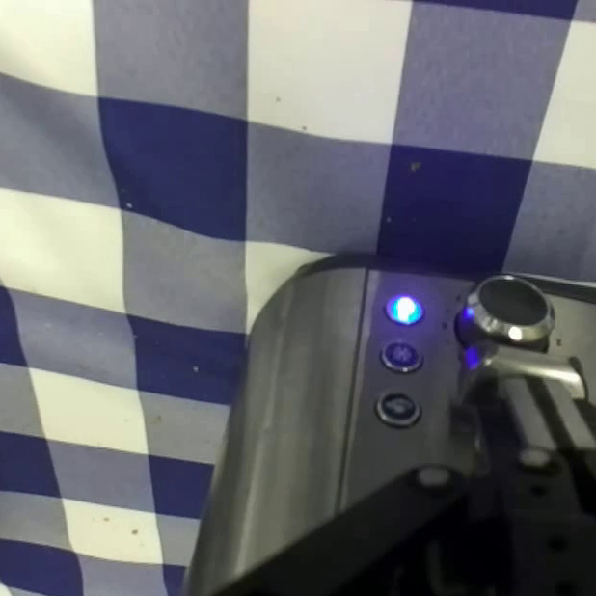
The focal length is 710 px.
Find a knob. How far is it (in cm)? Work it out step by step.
Pixel: (509, 311)
Edge pixels: (463, 308), (553, 313)
Size in pixels = sqrt((553 - 463)^2 + (313 - 308)^2) = 90 px
Real size ≈ 2.5 cm
Distance = focal length * real size / size in pixels = 710 * 2.5 / 90 = 19.7 cm
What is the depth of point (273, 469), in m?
0.173
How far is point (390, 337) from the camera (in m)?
0.196
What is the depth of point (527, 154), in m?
0.215
